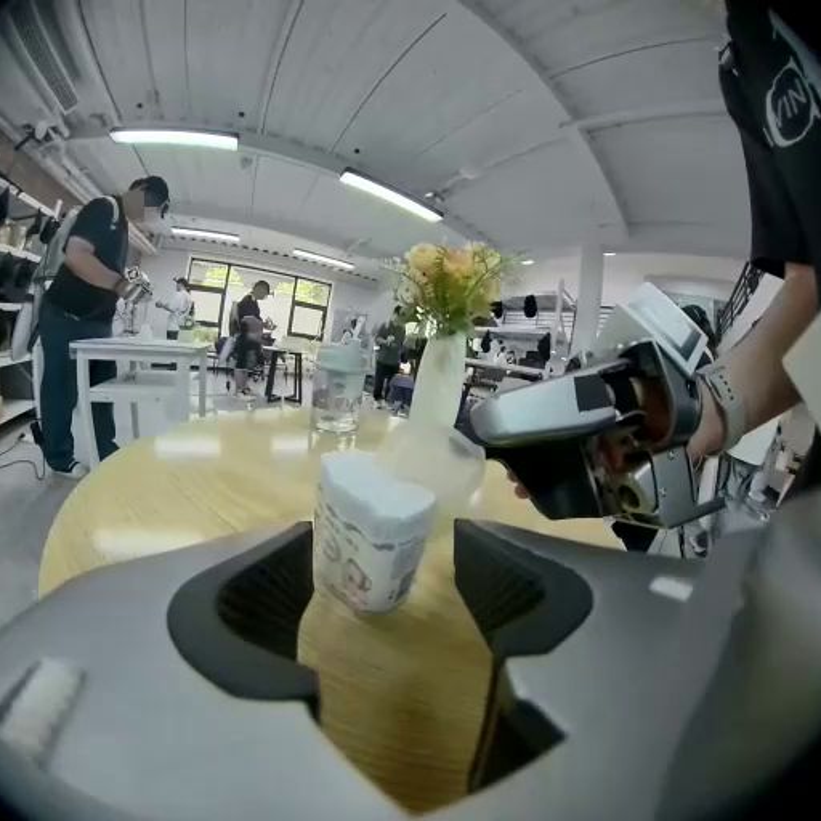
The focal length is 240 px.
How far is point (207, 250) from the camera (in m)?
4.066
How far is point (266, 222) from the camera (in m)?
3.138
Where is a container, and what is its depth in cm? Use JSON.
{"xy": [339, 377], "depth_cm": 39.6}
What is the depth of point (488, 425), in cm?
11.2
